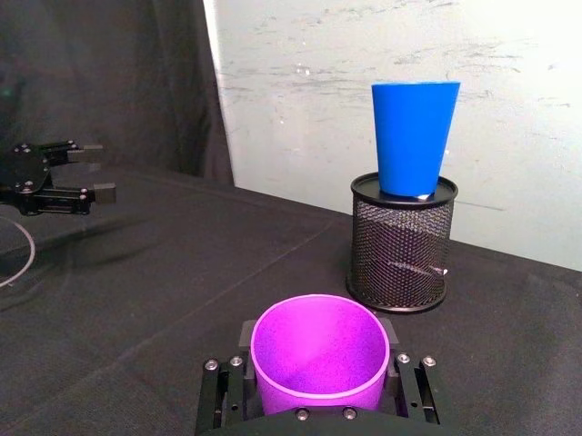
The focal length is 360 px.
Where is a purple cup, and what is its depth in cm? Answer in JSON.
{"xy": [320, 352], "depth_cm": 16.8}
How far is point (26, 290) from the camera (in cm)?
34.9
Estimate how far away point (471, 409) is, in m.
0.210
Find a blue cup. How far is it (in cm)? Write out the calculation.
Position in the image: (414, 138)
Edge pixels: (376, 139), (447, 139)
Size in pixels = 447 - 376 = 71 px
Physical size ≈ 5.1 cm
Distance = focal length · physical size / size in pixels = 360 · 5.1 / 71 = 25.9 cm
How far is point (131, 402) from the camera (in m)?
0.222
